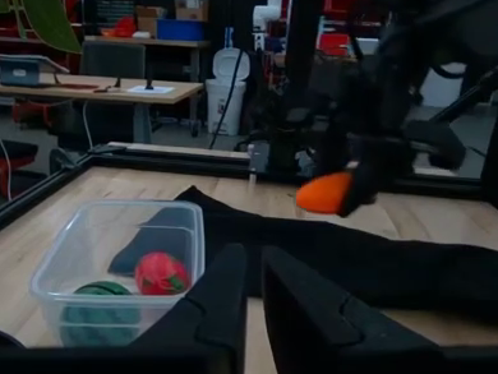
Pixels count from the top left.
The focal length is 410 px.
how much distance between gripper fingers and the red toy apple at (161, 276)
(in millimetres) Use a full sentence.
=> The red toy apple at (161, 276) lies roughly 293 millimeters from the fingertips.
